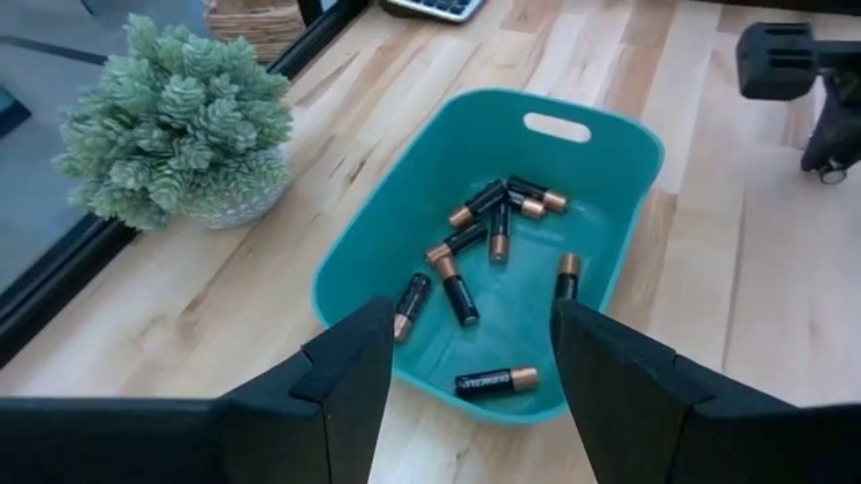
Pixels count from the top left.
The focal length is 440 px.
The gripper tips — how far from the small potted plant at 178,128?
Looks like 0.258 m.
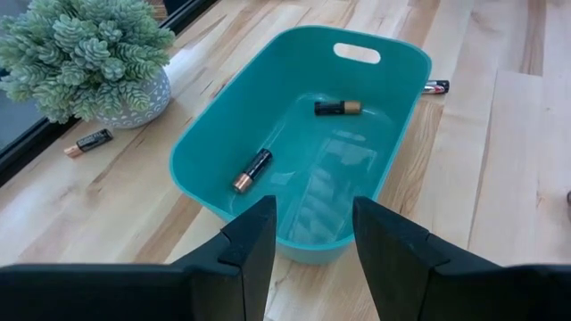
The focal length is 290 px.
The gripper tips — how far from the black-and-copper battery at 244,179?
Looks like 0.162 m.
